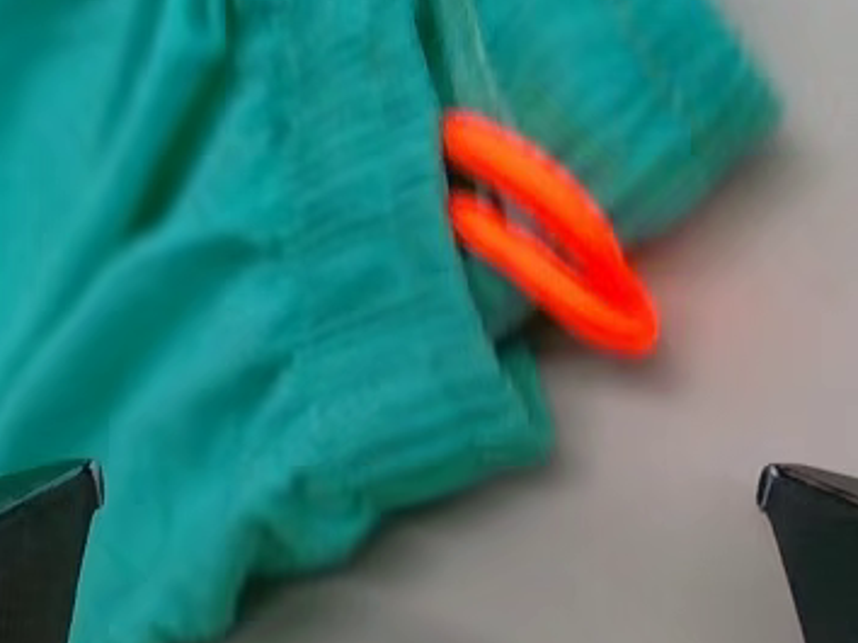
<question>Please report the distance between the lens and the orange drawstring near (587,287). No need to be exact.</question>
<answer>about 11 cm</answer>
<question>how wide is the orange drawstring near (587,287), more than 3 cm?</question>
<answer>no</answer>
